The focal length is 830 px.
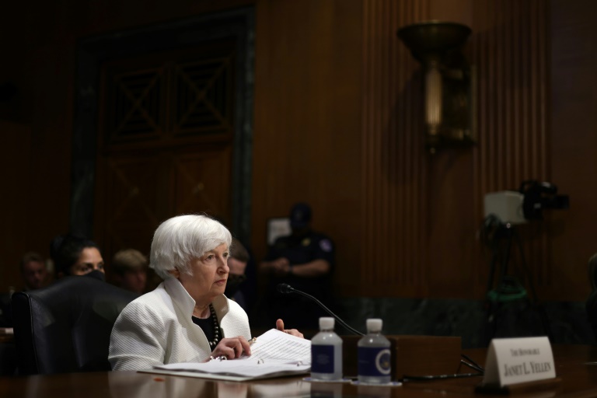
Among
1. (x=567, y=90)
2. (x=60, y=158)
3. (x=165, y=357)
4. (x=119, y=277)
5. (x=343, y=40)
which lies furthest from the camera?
(x=60, y=158)

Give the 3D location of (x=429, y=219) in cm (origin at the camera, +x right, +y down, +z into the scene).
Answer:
(112, 18, 708)

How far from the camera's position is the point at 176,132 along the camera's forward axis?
8.86 m

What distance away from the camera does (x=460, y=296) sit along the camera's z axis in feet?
22.5

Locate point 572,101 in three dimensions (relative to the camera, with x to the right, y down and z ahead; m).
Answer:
(2.15, -0.76, 6.48)

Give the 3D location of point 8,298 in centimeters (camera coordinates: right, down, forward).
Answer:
(-250, 85, 711)

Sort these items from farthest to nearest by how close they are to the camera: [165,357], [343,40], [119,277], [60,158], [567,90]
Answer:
[60,158], [343,40], [567,90], [119,277], [165,357]

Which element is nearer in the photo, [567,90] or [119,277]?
[119,277]

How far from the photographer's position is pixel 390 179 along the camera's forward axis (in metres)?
7.26

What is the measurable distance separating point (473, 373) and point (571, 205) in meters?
4.46

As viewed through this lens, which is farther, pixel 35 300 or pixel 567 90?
pixel 567 90

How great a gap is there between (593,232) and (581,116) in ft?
2.99

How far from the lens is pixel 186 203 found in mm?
8719

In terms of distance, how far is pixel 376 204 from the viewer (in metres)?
7.32

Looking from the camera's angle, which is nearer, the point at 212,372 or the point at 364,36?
the point at 212,372

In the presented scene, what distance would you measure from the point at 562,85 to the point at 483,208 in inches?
45.9

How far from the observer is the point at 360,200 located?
7410 mm

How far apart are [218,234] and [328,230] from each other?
15.0 ft

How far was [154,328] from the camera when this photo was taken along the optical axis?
2705 mm

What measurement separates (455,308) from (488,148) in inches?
53.4

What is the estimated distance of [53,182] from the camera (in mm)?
9570

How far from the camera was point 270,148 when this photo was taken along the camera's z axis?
8008 millimetres

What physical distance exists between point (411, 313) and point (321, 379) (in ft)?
16.7
